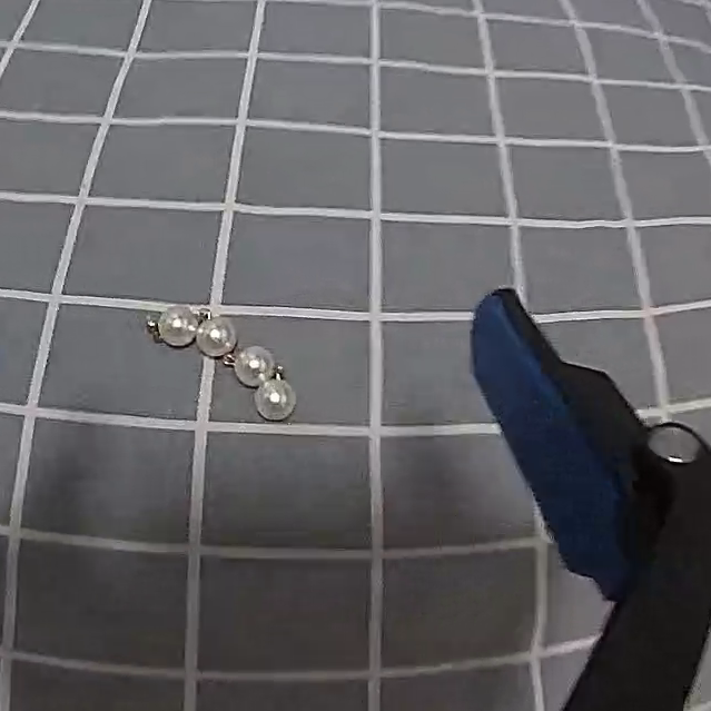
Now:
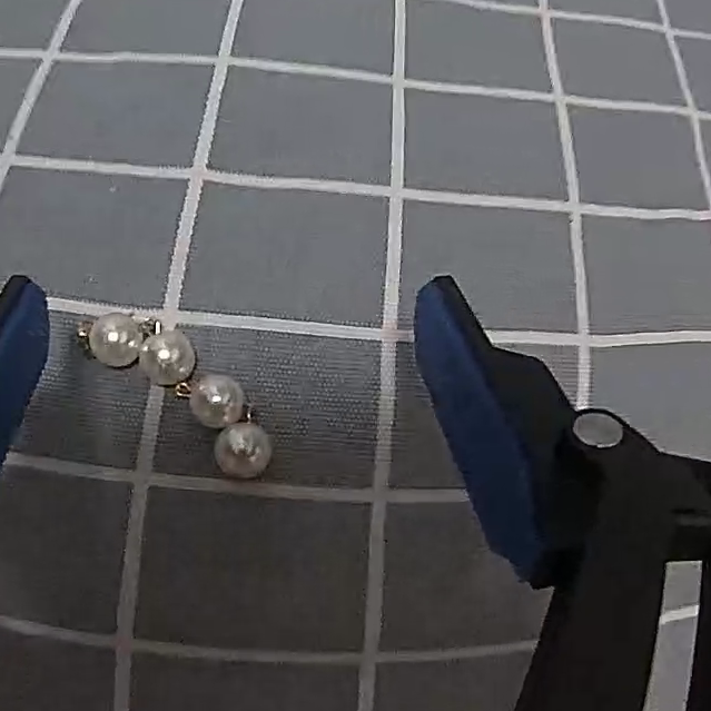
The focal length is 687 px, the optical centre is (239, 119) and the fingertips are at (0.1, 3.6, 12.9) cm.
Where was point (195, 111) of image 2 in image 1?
[223, 161]
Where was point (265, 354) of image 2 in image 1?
[288, 332]
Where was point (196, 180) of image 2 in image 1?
[228, 212]
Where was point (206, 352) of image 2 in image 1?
[244, 332]
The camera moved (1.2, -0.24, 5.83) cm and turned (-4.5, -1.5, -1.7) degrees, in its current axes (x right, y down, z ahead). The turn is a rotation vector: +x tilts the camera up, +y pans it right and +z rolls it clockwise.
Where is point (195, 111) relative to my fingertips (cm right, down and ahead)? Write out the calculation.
Same point in image 1: (223, 161)
Lens distortion: small
With the camera's turn undone = (223, 161) rotated by (4.5, 1.5, 1.7) degrees = (241, 107)
Parallax in x = 241 - 195 = 46 px
Pixels from centre = 241 - 239 = 2 px
Depth = (focal length * move right - pixels from centre * move ahead) / parallax = (687 * 1.2 - 2 * 5.83) / 46 = (824.4 - 11.66) / 46 = 812.74 / 46 = 17.7 cm
Right of the camera = (x - centre x) * depth / focal length = (195 - 239) * 17.7 / 687 = -1.1 cm
Down from the camera = (y - centre y) * depth / focal length = (111 - 119) * 17.7 / 687 = -0.2 cm
Offset = (right, down, depth) - fingertips = (-1.1, -0.2, 17.7) - (0.1, 3.6, 12.9) = (-1.2, -3.8, 4.8) cm
Between the fingers? no
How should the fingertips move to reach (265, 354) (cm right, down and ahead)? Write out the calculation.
Same point in image 1: (288, 332)
Lens distortion: small
With the camera's turn undone = (288, 332) rotated by (4.5, 1.5, 1.7) degrees = (299, 276)
Parallax in y = 276 - 354 = -78 px
Pixels from centre = 276 - 119 = 157 px
Depth = (focal length * move down - pixels from centre * move ahead) / parallax = (687 * (-0.24) - 157 * 5.83) / (-78) = (-164.88 - 915.31) / (-78) = -1080.19 / (-78) = 13.8 cm
Right of the camera ~ 0.5 cm
Down from the camera ~ 4.9 cm
Offset = (right, down, depth) - fingertips = (0.5, 4.9, 13.8) - (0.1, 3.6, 12.9) = (0.4, 1.3, 0.9) cm
Between the fingers? maybe
